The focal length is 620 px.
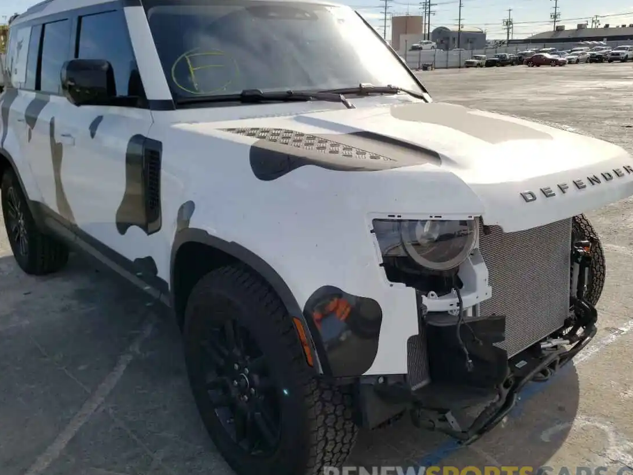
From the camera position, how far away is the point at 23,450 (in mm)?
2936

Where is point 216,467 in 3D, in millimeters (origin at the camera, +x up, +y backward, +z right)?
(-1016, -2764, -440)

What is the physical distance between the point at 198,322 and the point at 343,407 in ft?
2.48

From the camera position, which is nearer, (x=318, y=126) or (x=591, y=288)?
(x=318, y=126)

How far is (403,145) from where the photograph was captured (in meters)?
2.34

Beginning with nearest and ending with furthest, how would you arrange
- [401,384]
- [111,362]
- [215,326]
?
[401,384] → [215,326] → [111,362]

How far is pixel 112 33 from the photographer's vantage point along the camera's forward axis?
132 inches

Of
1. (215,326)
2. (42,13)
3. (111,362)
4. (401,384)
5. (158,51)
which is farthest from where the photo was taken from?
(42,13)

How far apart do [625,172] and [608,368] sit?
4.82ft

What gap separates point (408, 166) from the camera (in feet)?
6.82

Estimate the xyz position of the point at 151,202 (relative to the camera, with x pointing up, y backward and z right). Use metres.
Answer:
(0.16, -2.91, -0.77)

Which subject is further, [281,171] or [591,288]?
[591,288]

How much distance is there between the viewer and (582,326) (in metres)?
2.92

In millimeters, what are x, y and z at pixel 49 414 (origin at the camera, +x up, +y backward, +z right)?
(-904, -3226, -1367)

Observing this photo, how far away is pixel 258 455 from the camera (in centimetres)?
253

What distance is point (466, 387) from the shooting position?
219 cm

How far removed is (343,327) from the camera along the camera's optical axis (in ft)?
6.63

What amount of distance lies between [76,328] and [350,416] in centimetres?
261

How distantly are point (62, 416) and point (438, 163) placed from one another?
91.9 inches

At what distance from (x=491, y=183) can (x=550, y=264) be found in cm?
85

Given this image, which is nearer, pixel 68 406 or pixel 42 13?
pixel 68 406

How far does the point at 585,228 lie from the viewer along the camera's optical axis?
3462mm

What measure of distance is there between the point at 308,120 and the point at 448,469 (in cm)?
169
